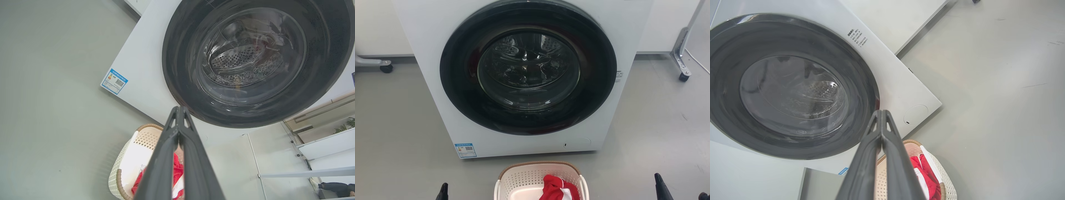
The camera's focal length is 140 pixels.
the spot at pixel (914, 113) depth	56.1 centimeters
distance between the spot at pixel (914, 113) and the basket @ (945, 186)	28.3 centimeters
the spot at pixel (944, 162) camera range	47.6 centimeters
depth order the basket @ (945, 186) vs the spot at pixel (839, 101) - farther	the spot at pixel (839, 101)
